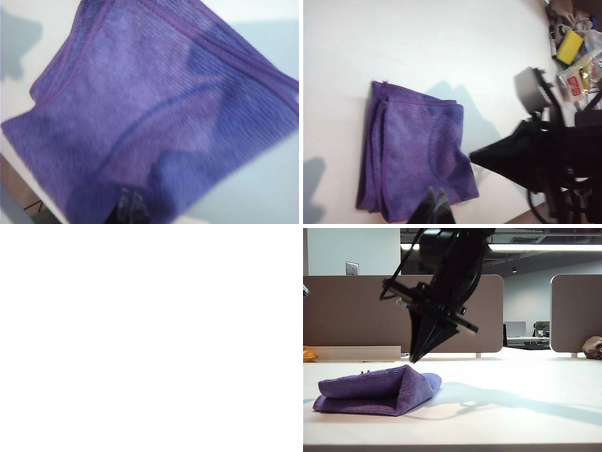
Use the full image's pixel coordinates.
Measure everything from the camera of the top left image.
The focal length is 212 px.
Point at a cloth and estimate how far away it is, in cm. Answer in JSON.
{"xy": [154, 107], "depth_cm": 14.5}
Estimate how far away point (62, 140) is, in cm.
16.6
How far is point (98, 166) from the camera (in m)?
0.160
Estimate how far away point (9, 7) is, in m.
0.192
